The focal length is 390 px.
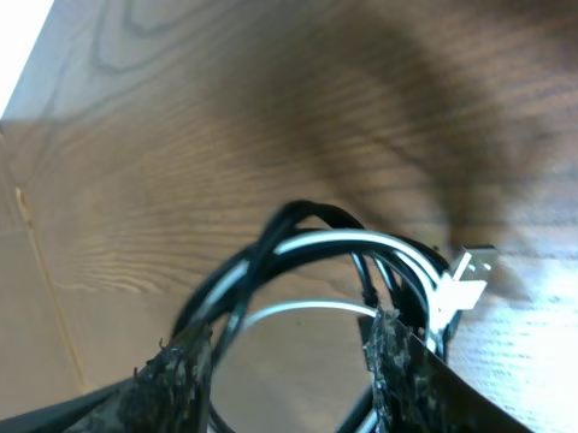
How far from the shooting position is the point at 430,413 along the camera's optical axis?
61 mm

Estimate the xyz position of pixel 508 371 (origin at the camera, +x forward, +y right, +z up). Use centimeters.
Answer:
(18.4, 10.3, -7.3)

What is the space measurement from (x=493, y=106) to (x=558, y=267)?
0.232 feet

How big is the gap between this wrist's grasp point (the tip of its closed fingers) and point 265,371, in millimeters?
248

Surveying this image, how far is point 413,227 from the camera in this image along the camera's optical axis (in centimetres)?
19.9

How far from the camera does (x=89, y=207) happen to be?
512 millimetres

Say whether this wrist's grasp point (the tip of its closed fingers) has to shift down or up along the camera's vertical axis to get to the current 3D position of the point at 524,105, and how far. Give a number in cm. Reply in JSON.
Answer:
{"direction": "up", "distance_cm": 7.8}

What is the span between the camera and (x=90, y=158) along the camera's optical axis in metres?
0.470

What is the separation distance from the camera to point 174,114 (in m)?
0.322

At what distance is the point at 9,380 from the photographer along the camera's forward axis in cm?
73.1

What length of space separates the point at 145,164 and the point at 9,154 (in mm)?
562

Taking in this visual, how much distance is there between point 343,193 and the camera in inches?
8.76

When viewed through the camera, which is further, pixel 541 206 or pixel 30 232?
pixel 30 232

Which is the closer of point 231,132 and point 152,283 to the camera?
point 231,132

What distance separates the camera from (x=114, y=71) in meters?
0.371

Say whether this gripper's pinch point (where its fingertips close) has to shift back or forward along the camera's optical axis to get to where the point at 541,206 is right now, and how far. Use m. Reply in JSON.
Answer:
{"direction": "forward", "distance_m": 0.063}

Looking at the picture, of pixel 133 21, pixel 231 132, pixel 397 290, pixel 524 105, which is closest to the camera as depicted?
pixel 524 105

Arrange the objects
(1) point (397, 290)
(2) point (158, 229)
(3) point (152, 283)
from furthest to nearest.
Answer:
(3) point (152, 283) > (2) point (158, 229) > (1) point (397, 290)

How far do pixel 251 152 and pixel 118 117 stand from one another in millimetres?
201

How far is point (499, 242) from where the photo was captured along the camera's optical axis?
17.2 cm

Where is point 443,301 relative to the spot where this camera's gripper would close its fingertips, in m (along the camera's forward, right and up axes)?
(0.045, 0.057, 0.004)

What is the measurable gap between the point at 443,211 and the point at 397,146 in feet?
0.126

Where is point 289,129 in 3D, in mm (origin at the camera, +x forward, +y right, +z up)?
(239, 0, 53)

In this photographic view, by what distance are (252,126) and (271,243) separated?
14.6cm

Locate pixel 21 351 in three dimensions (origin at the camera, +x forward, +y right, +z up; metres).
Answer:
(0.748, -0.524, -0.265)

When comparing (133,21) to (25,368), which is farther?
(25,368)

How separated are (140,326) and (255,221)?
0.302 metres
